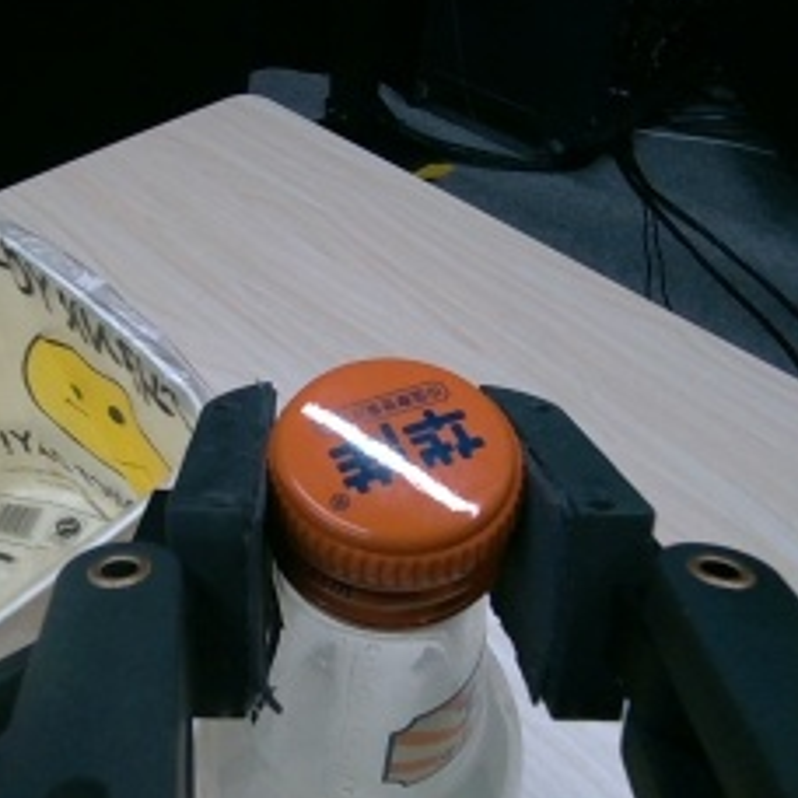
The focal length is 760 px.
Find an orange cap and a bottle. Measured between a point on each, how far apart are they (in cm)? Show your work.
Orange cap: pixel (397, 456), depth ≈ 8.2 cm
Bottle: pixel (386, 733), depth ≈ 8.8 cm
Difference in the image plane ≈ 3.3 cm
Depth difference = 8.8 - 8.2 = 0.6 cm
Straight-line distance = sqrt(difference in the image plane^2 + depth difference^2) = sqrt(3.3^2 + 0.6^2) = 3.4 cm
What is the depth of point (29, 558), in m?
0.339
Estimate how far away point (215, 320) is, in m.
0.461
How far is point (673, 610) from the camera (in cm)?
6.4
